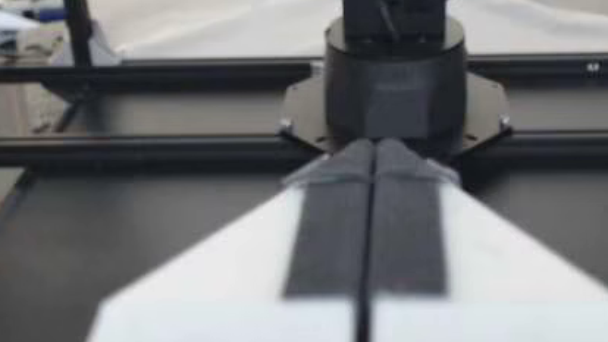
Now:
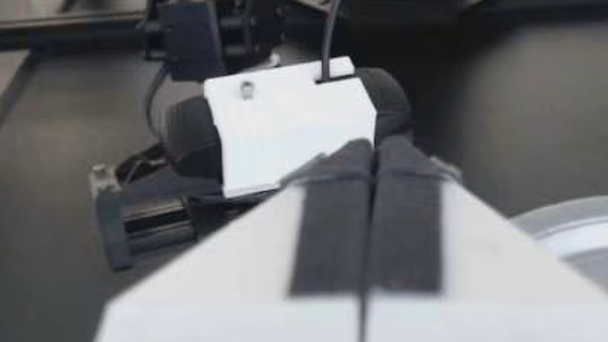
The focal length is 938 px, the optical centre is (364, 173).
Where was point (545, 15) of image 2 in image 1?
[535, 164]
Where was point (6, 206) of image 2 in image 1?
out of view
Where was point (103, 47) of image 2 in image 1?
[98, 170]
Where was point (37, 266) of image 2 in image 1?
out of view
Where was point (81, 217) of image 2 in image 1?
out of view
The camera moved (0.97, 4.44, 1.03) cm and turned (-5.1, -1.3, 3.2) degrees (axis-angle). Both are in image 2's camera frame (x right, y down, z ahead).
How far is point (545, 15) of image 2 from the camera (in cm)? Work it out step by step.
In image 1: (535, 164)
Lens distortion: small
With the camera's turn undone = (535, 164) rotated by (5.1, 1.3, -3.2) degrees = (555, 70)
Parallax in y = 70 - 15 = 55 px
Pixels from centre = 70 - 173 = -103 px
Depth = (focal length * move down - pixels from centre * move ahead) / parallax = (938 * 4.44 - (-103) * 1.03) / 55 = (4164.72 - (-106.09)) / 55 = 4270.81 / 55 = 77.7 cm
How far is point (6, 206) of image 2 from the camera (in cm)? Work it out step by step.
In image 1: out of view, so can't triangulate
Depth by eye ≈ 59.8 cm
